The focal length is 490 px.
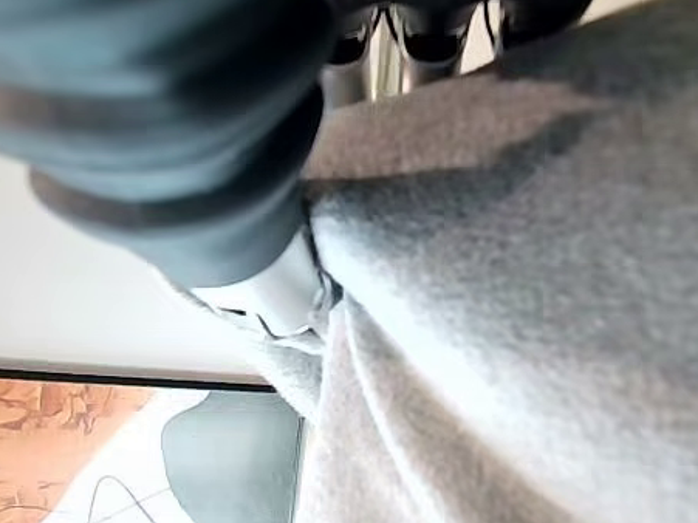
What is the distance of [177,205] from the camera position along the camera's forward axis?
6.1cm

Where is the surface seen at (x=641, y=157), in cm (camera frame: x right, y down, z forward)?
(4.4, -1.6, 7.7)

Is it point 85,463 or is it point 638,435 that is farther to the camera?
point 85,463

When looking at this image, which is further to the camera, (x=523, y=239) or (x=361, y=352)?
(x=361, y=352)

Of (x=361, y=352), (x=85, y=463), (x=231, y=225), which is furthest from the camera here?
(x=85, y=463)

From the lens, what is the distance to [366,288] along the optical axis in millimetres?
99

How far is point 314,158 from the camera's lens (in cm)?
10.3

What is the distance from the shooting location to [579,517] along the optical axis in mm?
78

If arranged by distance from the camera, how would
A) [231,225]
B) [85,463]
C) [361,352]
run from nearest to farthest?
[231,225] < [361,352] < [85,463]

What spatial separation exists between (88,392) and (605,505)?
946 mm

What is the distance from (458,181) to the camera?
0.291 ft

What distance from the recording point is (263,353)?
0.129 meters

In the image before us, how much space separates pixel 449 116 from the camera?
9.5 cm

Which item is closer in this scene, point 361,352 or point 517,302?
point 517,302

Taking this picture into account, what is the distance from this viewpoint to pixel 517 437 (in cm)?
8.4

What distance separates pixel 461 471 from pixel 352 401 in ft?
0.093

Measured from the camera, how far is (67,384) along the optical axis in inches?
33.14

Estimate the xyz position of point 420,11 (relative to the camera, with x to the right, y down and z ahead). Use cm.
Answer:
(1.2, -4.4, 8.6)

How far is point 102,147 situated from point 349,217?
0.172ft

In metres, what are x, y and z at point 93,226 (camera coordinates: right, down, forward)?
(-0.033, -0.005, 0.062)

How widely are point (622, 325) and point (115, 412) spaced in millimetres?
951

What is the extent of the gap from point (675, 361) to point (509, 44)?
65 millimetres

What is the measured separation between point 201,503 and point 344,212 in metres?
0.984
